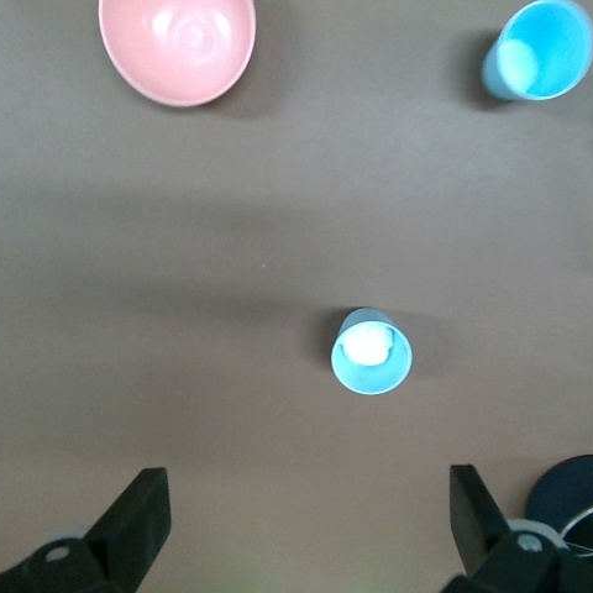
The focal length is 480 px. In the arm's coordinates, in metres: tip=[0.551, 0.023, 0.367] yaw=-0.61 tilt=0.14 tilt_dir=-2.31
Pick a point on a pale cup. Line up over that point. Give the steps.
Pale cup: pixel (372, 351)
Where the gripper would land: (335, 267)
Error right in the image ≈ 0.040 m
Error up in the image ≈ -0.088 m
Image right, in the arm's axes = (cos(yaw), sin(yaw)) = (cos(-0.61), sin(-0.61)) = (0.820, -0.573)
Image up, in the arm's axes = (-sin(yaw), cos(yaw)) = (0.573, 0.820)
Move = error right × image right + error up × image up = 0.040 × (0.820, -0.573) + (-0.088) × (0.573, 0.820) = (-0.018, -0.095) m
Target = tip + move = (0.551, 0.023) + (-0.018, -0.095) = (0.533, -0.072) m
Distance to move = √((-0.018)² + (-0.095)²) = 0.097 m
Lined up before moving (within 0.02 m)? 0.097 ≥ 0.02, so no
